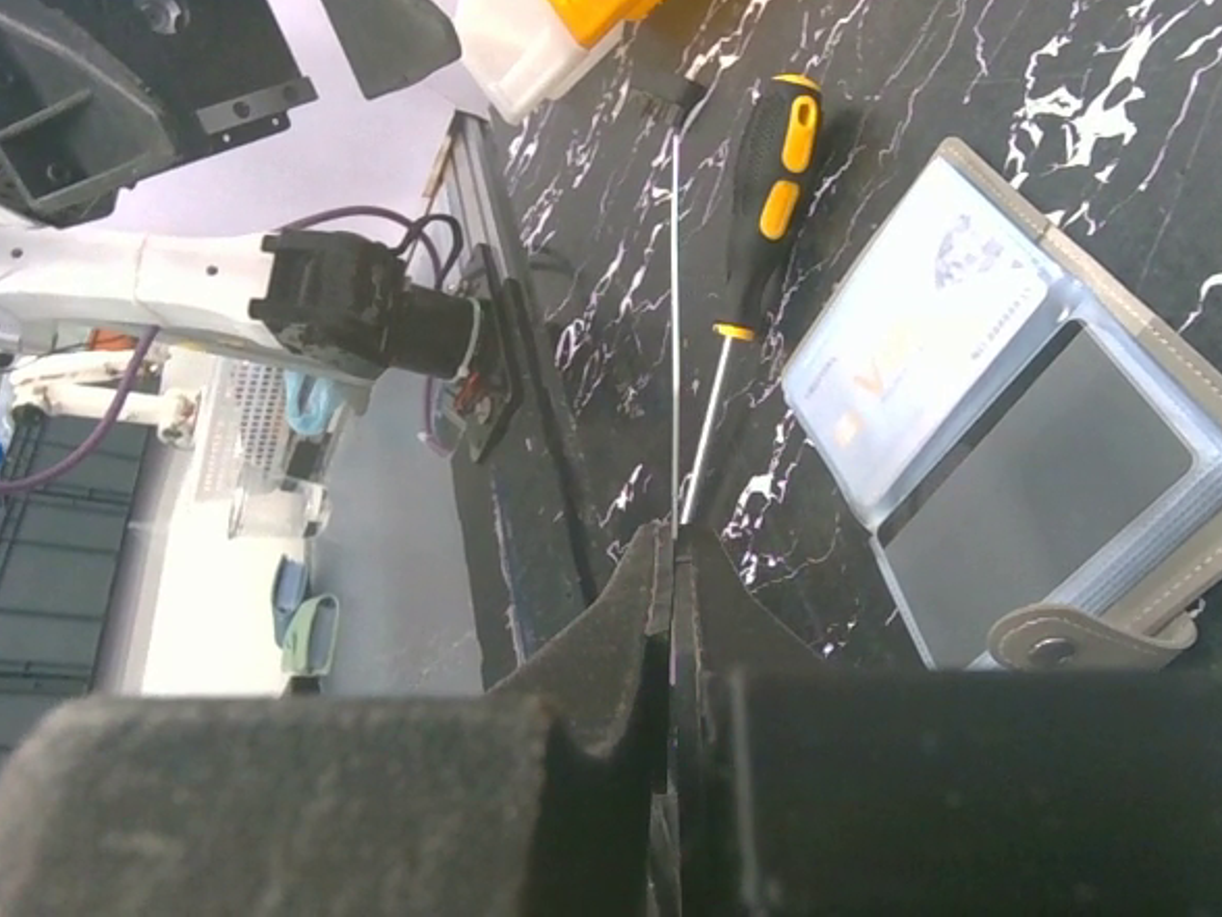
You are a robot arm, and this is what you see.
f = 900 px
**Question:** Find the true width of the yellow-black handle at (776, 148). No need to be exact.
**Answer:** 3 cm

